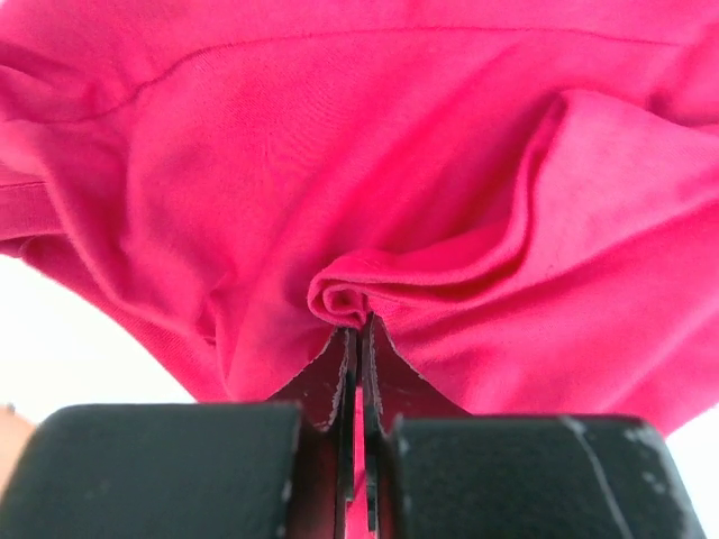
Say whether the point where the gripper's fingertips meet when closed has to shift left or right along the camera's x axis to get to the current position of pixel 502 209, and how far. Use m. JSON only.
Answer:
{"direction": "right", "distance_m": 0.041}

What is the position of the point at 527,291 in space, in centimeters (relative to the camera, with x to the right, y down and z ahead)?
(4.9, 0.6, 13.2)

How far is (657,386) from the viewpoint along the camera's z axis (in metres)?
0.14

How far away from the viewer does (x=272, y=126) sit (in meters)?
0.12

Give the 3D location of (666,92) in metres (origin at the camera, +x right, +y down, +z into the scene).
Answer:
(0.082, -0.049, 0.118)

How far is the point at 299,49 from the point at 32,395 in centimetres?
18.8

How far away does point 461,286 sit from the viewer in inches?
5.06

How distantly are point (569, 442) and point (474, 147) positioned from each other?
4.14 inches

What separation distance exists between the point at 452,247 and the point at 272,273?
0.06 metres

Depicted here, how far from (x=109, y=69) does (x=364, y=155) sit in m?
0.07

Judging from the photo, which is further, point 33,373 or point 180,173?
point 33,373

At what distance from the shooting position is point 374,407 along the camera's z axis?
7.7 cm

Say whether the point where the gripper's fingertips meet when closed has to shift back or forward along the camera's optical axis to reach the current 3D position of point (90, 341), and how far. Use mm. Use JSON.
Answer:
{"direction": "forward", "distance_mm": 29}

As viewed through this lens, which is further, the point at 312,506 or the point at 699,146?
the point at 699,146

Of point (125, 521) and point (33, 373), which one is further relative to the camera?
point (33, 373)

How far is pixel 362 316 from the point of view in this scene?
0.438ft

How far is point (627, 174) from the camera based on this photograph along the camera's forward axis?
117mm

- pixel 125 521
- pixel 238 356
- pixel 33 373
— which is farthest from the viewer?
pixel 33 373

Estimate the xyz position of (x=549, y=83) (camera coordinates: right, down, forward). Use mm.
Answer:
(50, -51, 118)

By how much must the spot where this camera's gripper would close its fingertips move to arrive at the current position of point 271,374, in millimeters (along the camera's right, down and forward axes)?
(-29, 15, -6)

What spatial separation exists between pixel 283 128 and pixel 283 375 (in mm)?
77

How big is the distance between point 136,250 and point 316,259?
0.06m

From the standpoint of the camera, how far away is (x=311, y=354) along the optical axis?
5.59 inches

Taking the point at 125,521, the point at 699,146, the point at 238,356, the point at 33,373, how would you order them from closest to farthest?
1. the point at 125,521
2. the point at 699,146
3. the point at 238,356
4. the point at 33,373

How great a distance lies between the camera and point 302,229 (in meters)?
0.13

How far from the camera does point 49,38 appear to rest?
0.386ft

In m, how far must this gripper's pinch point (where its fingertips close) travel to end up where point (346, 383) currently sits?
0.06
